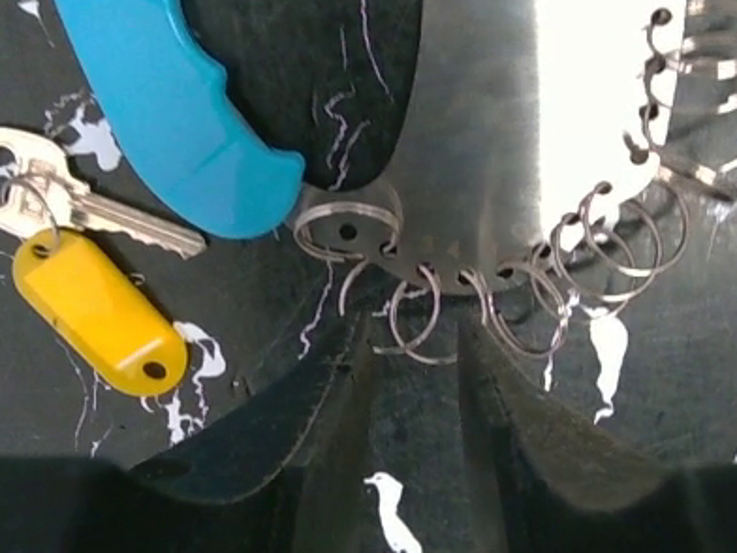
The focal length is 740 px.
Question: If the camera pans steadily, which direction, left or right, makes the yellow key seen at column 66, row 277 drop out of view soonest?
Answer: Right.

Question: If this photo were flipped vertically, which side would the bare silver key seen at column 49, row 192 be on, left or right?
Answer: Left.

